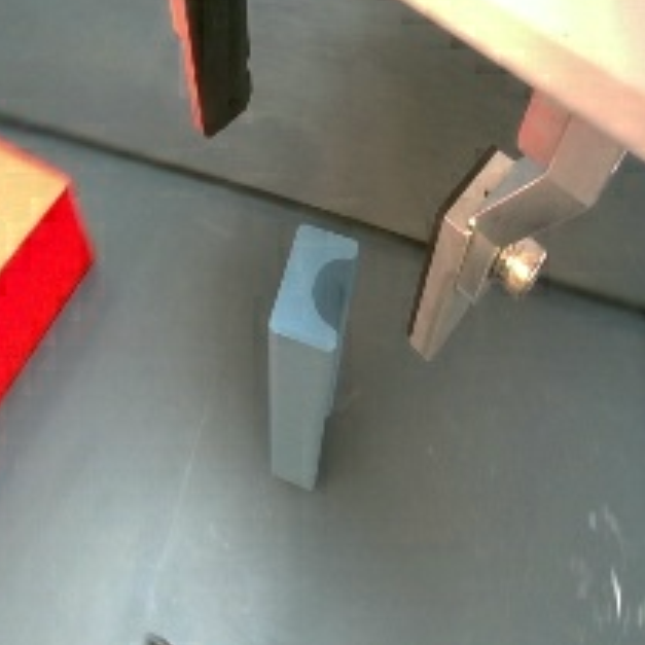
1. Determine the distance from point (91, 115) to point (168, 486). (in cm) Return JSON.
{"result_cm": 20.7}
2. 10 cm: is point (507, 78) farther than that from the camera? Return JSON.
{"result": true}
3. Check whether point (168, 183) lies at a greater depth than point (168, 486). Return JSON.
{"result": true}
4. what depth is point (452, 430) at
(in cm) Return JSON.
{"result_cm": 26.2}
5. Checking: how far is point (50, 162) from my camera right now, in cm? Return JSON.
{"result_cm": 32.1}
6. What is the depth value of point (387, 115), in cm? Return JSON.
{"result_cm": 29.6}
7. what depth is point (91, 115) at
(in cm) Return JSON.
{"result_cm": 32.1}
